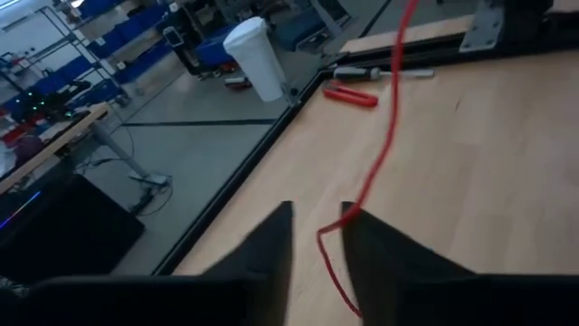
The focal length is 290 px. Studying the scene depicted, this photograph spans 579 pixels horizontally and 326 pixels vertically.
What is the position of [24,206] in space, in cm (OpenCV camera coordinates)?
(-161.6, 25.0, 175.7)

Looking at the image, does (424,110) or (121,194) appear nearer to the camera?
(424,110)

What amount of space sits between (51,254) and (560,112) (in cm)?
216.1

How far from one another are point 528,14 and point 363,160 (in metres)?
0.305

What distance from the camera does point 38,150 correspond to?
185.2 cm

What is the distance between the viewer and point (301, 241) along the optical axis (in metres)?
0.373

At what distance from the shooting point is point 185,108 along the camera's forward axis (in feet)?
12.036

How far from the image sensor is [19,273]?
1509 mm

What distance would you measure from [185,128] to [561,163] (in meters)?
3.217

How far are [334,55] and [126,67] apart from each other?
529.1 cm

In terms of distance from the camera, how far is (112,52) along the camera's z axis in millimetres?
4732

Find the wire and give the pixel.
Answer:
(336, 225)

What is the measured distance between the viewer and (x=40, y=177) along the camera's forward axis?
6.614ft

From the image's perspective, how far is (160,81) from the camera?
506.3cm

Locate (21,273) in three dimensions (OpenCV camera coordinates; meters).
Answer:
(-1.411, 0.560, 1.515)

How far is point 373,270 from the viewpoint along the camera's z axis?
75 millimetres

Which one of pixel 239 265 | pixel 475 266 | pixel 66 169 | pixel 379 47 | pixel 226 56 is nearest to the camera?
pixel 239 265

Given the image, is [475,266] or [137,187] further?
[137,187]
